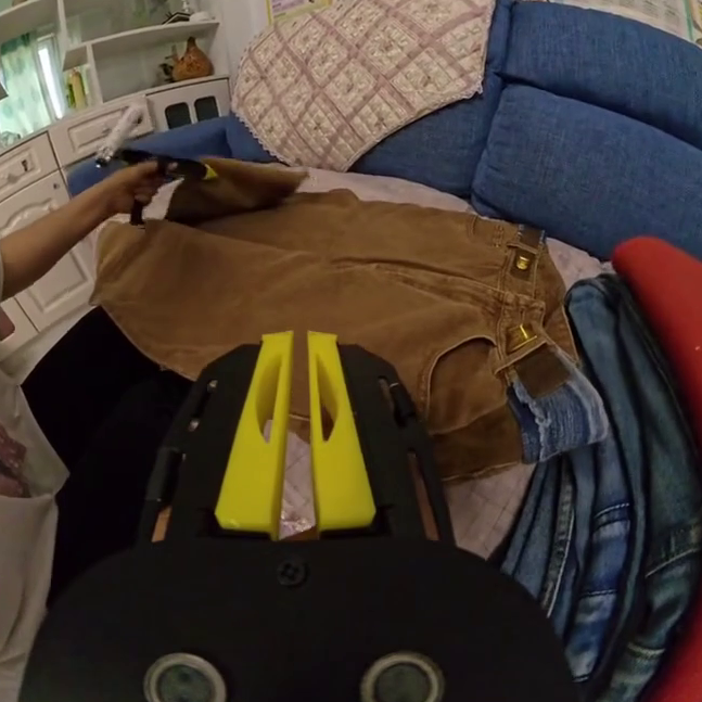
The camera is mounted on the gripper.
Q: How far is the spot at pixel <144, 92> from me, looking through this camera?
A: 157.2 centimeters.
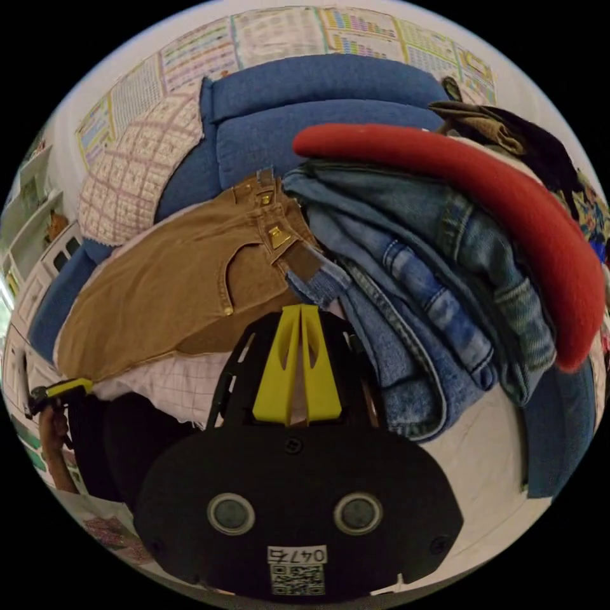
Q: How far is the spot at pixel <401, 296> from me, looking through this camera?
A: 24.3 centimeters.
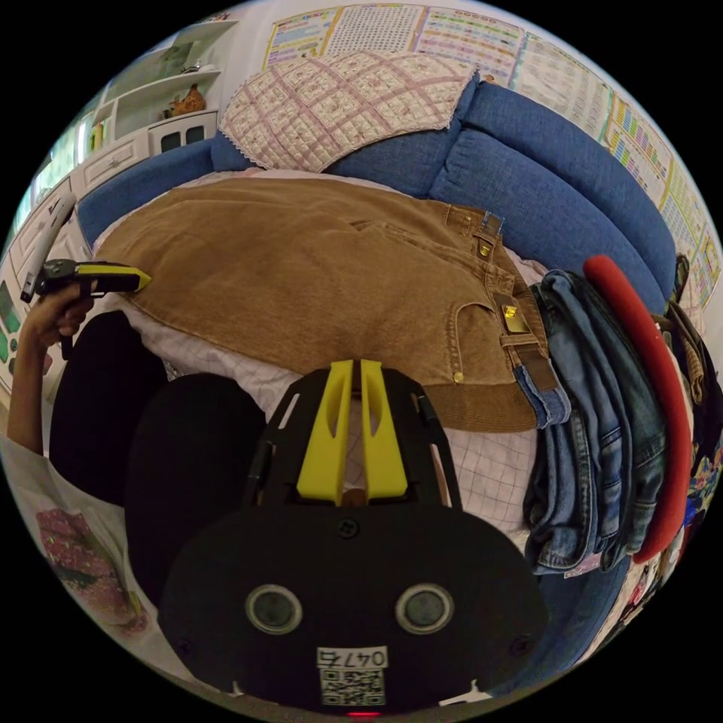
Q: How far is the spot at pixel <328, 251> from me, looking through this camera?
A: 45.3 centimeters.
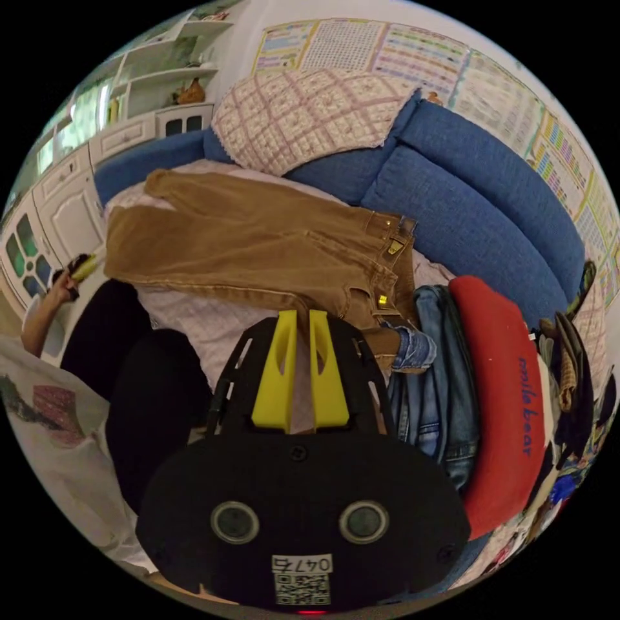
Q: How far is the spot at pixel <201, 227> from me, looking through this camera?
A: 67.3 centimeters.
